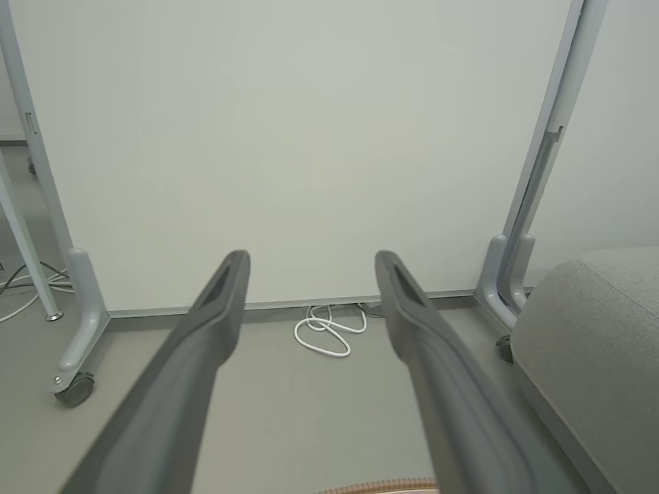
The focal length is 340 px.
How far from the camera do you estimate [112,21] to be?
0.505 metres

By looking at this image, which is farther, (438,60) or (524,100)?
(524,100)

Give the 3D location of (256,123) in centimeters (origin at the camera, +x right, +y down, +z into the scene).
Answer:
(-13.5, -23.2, 61.7)

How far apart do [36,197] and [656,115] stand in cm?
233.4

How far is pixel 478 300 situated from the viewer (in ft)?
2.976

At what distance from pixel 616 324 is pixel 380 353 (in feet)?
1.523

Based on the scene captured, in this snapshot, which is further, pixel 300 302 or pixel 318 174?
pixel 300 302

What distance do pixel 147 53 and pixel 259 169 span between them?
26.6cm

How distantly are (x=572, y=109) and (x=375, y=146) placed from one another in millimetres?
432

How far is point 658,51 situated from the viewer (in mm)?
652

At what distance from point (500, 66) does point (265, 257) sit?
2.024ft

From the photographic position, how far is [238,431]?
61.5cm

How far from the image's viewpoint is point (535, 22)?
60.4cm

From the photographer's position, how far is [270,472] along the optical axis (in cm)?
55.7

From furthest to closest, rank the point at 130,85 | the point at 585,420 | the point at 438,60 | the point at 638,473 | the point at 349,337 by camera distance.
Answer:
the point at 349,337 > the point at 438,60 > the point at 130,85 > the point at 585,420 > the point at 638,473

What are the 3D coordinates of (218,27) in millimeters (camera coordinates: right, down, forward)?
(-183, -363, 534)

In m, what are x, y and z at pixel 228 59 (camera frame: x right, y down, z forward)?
(-0.173, -0.322, 0.559)

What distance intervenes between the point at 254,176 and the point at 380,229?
1.001 ft

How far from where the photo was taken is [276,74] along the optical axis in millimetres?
582

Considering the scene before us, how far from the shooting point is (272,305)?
829mm

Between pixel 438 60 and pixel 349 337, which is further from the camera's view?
pixel 349 337

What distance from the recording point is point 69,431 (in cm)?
59.0

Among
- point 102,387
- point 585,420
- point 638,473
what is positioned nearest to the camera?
point 638,473
